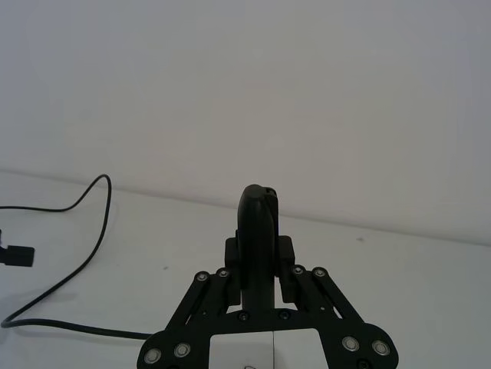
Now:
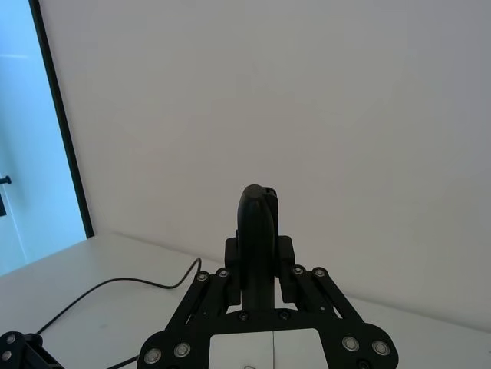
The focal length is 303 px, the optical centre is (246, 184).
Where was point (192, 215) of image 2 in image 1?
[88, 139]
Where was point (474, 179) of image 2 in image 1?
[360, 92]
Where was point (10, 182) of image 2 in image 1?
out of view
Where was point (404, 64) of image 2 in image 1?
out of view
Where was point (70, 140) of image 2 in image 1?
out of view
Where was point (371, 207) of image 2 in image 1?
[274, 121]
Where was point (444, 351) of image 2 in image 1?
[328, 241]
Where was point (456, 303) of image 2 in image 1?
[338, 205]
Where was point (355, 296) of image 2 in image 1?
hidden
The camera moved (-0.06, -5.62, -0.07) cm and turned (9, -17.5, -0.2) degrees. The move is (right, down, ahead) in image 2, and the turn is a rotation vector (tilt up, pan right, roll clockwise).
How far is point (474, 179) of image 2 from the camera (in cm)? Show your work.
In image 1: (360, 92)
Lens distortion: small
With the camera's turn undone = (360, 92) rotated by (-9, 17.5, 0.2) degrees = (477, 131)
Shift in y = 131 − 179 = -48 px
Pixels from centre = 131 − 184 = -53 px
Depth = (focal length × move down − pixels from centre × move ahead) ÷ shift = (303 × (-5.62) − (-53) × (-0.07)) ÷ (-48) = (-1702.86 − 3.71) ÷ (-48) = -1706.57 ÷ (-48) = 35.6 cm
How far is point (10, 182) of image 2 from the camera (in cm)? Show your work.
In image 1: out of view, so can't triangulate
Depth by eye ≈ 118.0 cm
